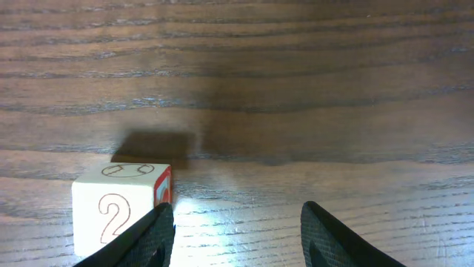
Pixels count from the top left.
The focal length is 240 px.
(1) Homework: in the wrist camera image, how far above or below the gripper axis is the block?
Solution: 0.011 meters up
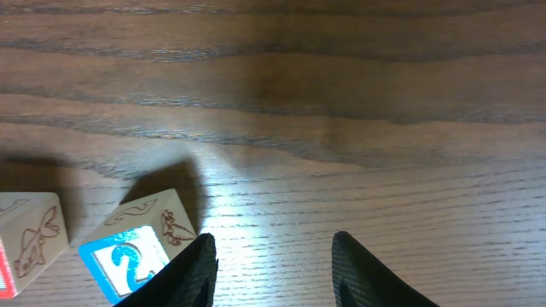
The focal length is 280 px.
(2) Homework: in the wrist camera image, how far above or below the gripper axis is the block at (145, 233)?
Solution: 0.007 meters up
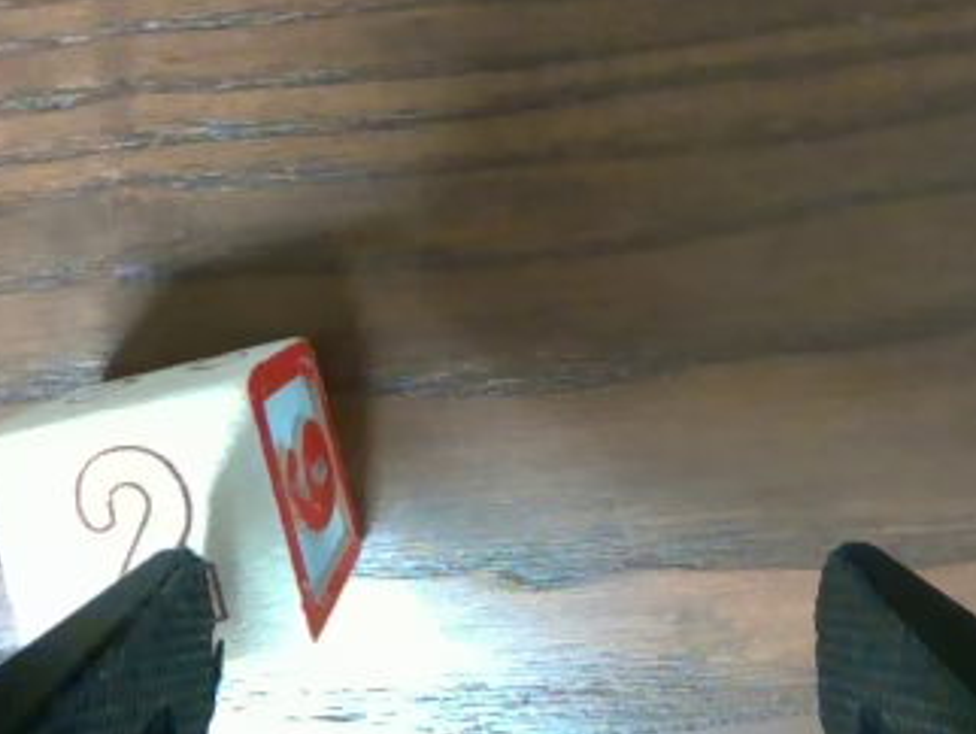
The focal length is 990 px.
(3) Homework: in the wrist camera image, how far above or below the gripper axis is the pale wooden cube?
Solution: 0.010 meters up
